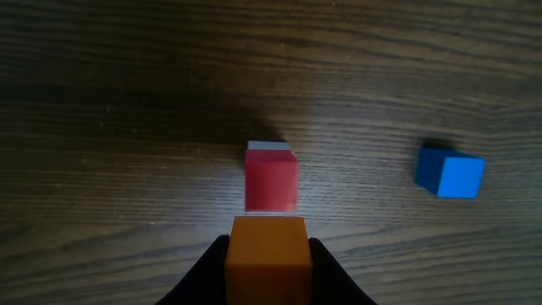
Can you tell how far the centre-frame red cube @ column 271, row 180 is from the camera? roughly 0.127 m
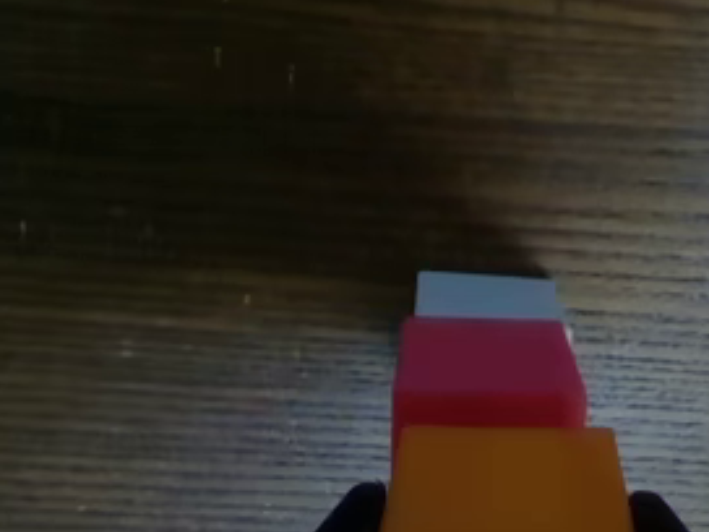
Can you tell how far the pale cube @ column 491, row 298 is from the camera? roughly 0.150 m
